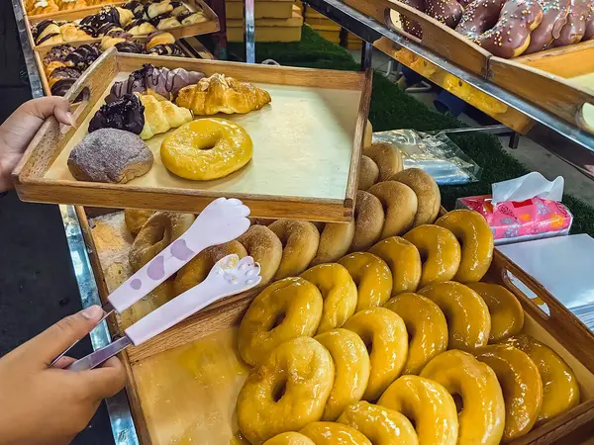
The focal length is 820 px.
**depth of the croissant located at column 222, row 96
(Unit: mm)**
977 millimeters

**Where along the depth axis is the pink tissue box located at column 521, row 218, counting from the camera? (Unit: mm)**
1138 millimeters

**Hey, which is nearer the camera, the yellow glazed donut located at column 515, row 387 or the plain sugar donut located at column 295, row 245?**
the yellow glazed donut

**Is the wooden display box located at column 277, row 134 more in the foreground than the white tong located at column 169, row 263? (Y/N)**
N

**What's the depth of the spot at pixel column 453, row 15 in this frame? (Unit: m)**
0.827 meters

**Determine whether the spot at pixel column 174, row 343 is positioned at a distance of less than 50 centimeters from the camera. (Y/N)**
N

